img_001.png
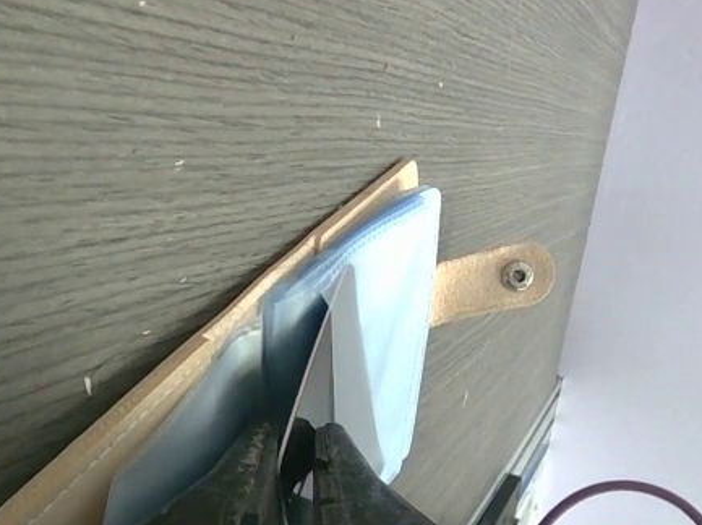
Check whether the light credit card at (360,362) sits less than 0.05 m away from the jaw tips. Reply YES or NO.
YES.
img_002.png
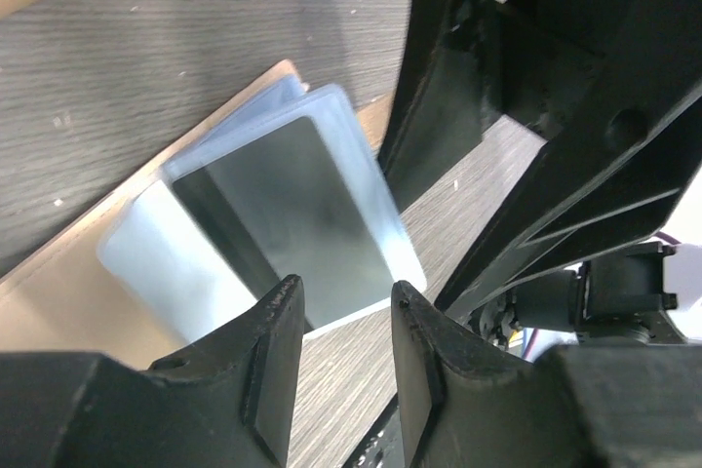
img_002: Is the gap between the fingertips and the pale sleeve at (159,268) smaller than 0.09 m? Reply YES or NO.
YES.
